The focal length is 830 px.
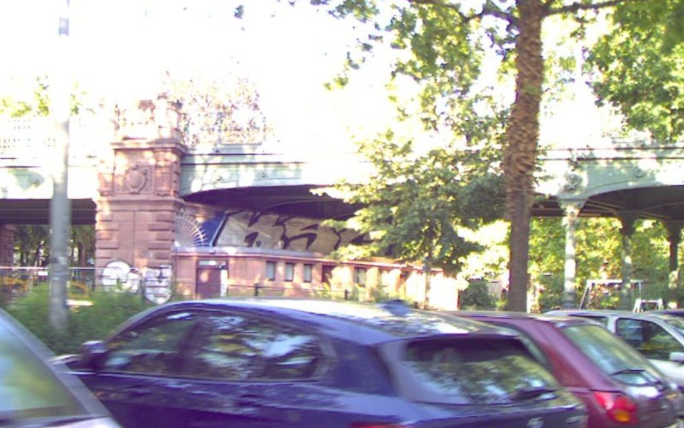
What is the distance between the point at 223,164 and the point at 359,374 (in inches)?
1020

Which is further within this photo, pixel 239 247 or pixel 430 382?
pixel 239 247

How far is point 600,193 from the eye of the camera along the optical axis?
97.2ft

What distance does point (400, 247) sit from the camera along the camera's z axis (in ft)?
67.2

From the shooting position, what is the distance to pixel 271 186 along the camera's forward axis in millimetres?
32478

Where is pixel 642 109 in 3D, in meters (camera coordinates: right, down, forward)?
(5.52, -1.82, 17.39)

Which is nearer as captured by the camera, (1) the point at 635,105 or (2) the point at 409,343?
(2) the point at 409,343

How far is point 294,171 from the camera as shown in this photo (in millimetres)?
29039

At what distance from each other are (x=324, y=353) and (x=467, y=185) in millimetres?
15094

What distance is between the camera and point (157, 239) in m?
27.8

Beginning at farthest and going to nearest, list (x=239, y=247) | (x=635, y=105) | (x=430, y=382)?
(x=239, y=247) > (x=635, y=105) > (x=430, y=382)

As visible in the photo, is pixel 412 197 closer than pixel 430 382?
No

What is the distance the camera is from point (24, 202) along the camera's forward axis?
108 ft

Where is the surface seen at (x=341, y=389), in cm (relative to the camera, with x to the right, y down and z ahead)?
(-1, 77, 381)

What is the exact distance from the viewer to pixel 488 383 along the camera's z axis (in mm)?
3882

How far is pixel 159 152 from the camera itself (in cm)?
2793

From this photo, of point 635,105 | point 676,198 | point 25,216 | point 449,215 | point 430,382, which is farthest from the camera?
point 25,216

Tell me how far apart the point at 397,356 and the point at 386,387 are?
157 mm

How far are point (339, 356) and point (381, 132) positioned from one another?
16945 millimetres

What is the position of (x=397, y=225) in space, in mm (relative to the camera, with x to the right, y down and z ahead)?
(1154, 271, 18945)

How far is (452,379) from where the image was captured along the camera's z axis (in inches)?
149

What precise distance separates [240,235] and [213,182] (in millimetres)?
2998

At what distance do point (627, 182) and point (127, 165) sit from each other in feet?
52.5
